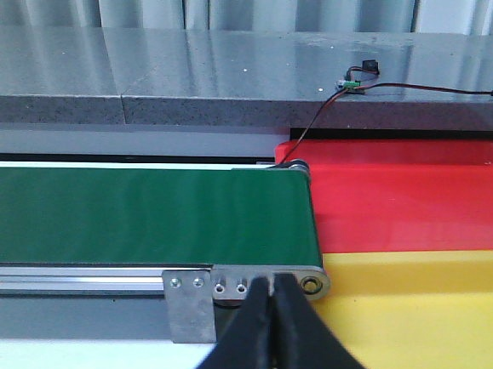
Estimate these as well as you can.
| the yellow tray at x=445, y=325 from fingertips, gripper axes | right: 133 mm / down: 141 mm / forward: 177 mm |
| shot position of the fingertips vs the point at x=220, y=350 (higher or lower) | higher |
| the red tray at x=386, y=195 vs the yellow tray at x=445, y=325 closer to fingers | the yellow tray |
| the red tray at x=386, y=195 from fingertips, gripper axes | right: 139 mm / down: 112 mm / forward: 389 mm |
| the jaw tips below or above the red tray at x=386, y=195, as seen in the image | below |
